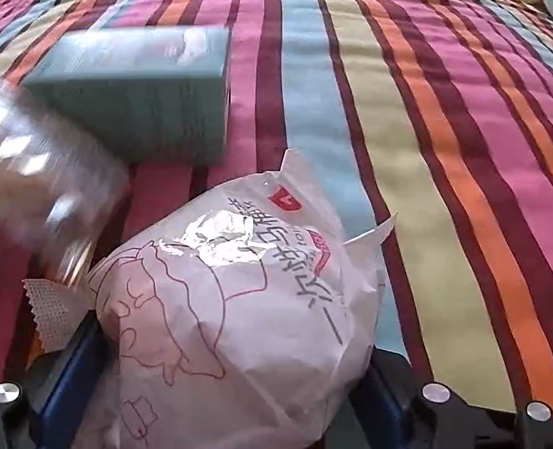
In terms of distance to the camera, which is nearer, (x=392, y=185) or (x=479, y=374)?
(x=479, y=374)

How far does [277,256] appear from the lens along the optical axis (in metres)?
0.097

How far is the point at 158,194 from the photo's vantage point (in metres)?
0.155

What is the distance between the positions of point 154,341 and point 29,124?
0.302 ft

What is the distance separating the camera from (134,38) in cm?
15.4

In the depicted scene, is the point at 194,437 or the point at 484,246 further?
the point at 484,246

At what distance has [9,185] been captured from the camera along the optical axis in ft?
0.328

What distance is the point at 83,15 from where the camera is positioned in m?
0.290

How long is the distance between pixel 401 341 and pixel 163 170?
11.8cm

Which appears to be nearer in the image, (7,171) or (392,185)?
(7,171)

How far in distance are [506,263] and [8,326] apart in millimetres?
197

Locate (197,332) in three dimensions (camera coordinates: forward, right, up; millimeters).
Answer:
(80, -17, -23)

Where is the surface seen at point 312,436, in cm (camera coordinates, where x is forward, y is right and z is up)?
(8.3, 1.0, -5.1)

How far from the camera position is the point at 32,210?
107mm

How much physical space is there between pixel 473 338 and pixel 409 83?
16.0 centimetres

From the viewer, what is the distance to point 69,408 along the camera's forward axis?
7.1 cm

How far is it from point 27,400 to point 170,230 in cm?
5.9

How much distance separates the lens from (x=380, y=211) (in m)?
0.153

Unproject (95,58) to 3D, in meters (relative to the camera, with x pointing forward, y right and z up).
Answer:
(0.141, -0.075, 0.071)

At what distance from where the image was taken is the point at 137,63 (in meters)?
0.139

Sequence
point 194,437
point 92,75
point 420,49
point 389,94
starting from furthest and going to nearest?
point 420,49 > point 389,94 > point 92,75 > point 194,437

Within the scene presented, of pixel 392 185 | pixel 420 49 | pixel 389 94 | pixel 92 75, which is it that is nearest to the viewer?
pixel 92 75
